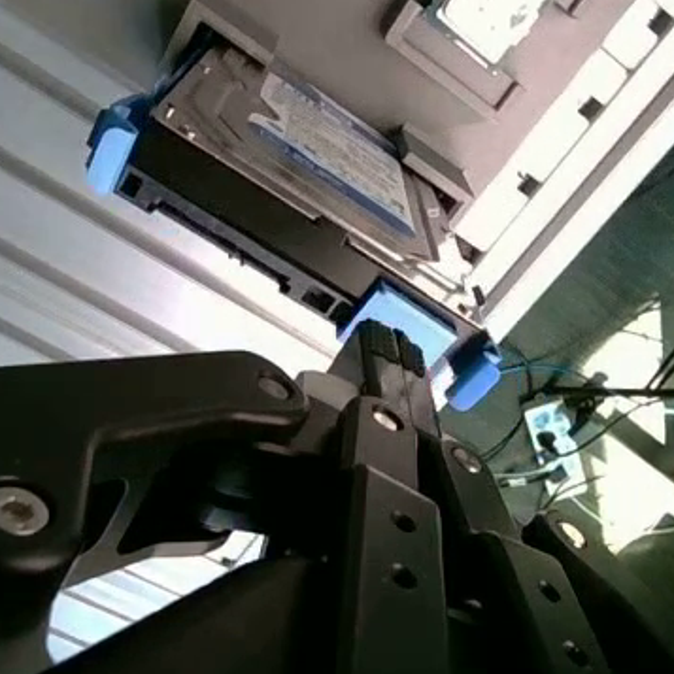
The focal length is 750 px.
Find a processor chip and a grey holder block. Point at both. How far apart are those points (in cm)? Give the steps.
Processor chip: pixel (489, 10), depth: about 27.9 cm
Grey holder block: pixel (484, 87), depth: about 29.7 cm
Offset across the image: about 2.1 cm
Depth offset = 29.7 - 27.9 = 1.8 cm
Straight-line distance = sqrt(offset across the image^2 + depth offset^2) = sqrt(2.1^2 + 1.8^2) = 2.8 cm
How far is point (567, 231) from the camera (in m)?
0.35
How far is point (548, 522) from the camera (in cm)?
12.0
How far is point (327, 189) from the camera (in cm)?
20.3
